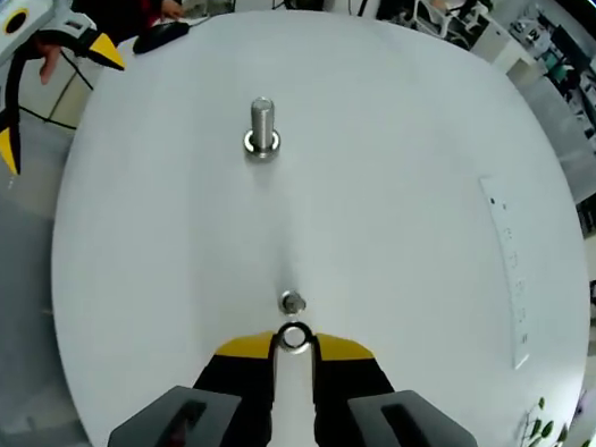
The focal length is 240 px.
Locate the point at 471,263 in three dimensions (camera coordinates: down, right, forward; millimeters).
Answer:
(45, 207, 229)

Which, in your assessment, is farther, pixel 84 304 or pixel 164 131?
pixel 164 131

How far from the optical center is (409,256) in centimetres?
22.1

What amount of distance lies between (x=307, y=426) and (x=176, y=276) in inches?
7.13

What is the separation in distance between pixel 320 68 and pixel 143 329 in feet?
1.253

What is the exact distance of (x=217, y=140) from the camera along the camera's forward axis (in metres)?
0.235

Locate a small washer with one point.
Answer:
[294, 339]

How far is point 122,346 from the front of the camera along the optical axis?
0.159 metres

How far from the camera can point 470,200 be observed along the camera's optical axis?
0.844ft

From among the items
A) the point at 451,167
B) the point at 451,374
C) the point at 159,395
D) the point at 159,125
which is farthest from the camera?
the point at 451,167

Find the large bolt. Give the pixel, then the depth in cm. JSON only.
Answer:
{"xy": [261, 128], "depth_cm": 19.2}

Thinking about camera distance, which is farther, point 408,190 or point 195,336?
point 408,190

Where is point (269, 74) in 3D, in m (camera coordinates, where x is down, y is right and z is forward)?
(-0.201, -0.035, 0.278)

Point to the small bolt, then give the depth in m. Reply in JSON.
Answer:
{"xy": [292, 303], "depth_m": 0.193}

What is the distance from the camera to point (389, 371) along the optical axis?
0.184 metres

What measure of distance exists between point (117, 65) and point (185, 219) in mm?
171

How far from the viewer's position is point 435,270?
22.0 cm

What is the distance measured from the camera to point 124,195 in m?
0.204

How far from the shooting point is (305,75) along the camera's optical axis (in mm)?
284

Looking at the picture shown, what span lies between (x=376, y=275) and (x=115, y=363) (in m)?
0.268
